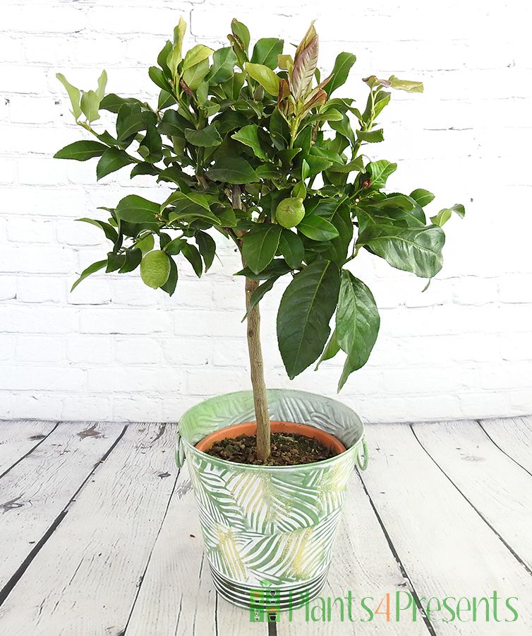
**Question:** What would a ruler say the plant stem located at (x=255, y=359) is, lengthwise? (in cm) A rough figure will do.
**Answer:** 38

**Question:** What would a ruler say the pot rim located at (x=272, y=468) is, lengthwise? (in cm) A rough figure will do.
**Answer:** 24

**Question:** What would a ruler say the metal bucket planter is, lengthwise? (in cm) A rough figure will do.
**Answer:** 29

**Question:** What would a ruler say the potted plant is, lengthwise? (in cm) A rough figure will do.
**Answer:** 71

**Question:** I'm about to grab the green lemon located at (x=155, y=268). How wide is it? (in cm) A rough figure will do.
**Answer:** 3

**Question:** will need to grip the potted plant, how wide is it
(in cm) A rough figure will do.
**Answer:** 45

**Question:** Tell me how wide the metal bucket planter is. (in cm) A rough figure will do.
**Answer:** 20

